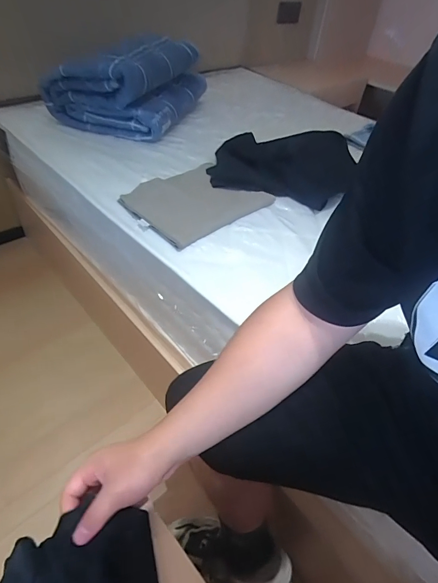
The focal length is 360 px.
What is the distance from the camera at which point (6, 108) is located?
1.10 m

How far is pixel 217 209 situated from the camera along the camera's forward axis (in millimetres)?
816

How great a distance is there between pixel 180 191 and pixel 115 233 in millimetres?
183

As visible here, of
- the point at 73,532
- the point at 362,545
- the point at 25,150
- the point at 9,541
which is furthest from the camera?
the point at 25,150

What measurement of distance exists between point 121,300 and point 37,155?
1.467ft

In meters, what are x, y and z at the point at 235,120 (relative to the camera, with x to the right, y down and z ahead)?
(0.055, -0.576, 1.209)

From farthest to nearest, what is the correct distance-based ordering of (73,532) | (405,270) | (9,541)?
(9,541)
(73,532)
(405,270)

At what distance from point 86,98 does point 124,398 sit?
0.84 m

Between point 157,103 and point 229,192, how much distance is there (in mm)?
403

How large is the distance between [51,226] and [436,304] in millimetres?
1073

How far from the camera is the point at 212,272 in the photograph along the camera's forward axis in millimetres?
697

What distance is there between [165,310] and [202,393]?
421 millimetres

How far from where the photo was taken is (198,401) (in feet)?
1.27

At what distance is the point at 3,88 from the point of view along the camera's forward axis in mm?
1051

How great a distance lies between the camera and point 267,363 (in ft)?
1.23

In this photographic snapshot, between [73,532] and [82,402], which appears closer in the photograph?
[73,532]

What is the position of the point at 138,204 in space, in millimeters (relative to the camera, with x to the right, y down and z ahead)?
(-175, -191, 783)

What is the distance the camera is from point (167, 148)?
3.355 ft

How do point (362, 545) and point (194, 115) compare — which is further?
point (194, 115)

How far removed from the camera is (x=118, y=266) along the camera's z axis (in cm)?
85.8

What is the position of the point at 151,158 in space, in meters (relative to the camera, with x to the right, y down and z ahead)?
(-0.182, -0.360, 0.968)

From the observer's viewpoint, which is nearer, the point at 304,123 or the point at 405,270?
the point at 405,270

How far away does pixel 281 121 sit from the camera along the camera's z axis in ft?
4.07
